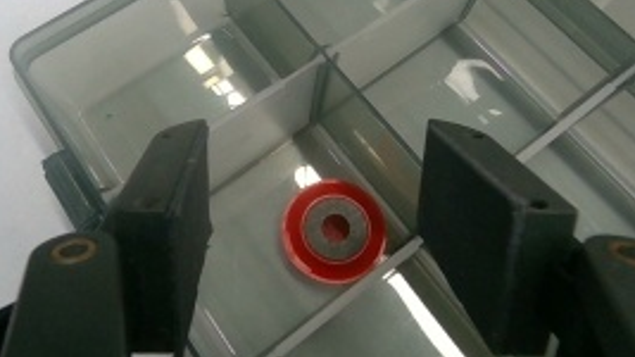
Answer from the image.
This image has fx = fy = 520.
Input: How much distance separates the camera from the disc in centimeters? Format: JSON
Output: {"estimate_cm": 14.8}
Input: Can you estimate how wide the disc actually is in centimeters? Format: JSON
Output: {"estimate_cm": 2.8}
